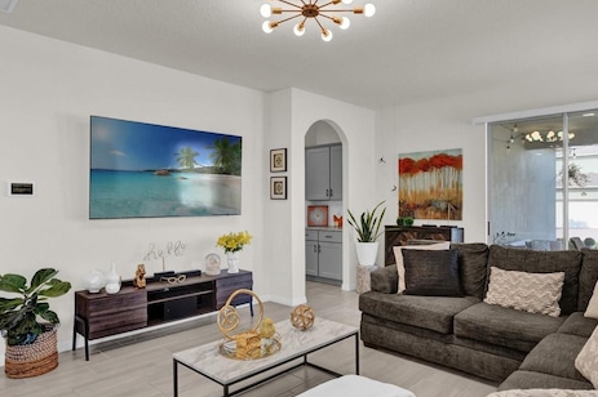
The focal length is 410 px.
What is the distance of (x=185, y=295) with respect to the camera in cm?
410

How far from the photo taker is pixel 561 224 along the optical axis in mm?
4815

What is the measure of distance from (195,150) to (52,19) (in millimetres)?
1721

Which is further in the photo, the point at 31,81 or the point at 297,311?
the point at 31,81

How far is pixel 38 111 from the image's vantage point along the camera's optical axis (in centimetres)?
361

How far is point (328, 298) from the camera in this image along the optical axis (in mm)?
5512

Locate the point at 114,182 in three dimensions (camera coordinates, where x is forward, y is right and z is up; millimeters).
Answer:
(3949, -1741, 150)

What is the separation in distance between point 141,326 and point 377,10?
333cm

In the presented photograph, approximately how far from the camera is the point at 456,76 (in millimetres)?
4734

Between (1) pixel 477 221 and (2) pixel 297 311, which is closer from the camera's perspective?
(2) pixel 297 311

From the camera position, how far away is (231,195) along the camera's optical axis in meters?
4.94

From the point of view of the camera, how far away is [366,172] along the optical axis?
20.7 feet

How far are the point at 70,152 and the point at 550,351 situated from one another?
401 cm

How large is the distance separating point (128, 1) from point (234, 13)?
0.75 m

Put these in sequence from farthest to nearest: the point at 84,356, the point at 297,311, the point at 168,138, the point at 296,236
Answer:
the point at 296,236 → the point at 168,138 → the point at 84,356 → the point at 297,311

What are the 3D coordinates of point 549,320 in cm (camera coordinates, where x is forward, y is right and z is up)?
(275, 173, -84)

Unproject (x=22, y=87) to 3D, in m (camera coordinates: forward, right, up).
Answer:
(3.53, -2.31, 0.93)

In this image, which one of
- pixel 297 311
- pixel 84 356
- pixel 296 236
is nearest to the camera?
pixel 297 311

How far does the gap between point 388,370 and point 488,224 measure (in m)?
3.03

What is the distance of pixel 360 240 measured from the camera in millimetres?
5865

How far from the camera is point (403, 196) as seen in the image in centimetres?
615

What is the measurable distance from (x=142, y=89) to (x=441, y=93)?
374cm
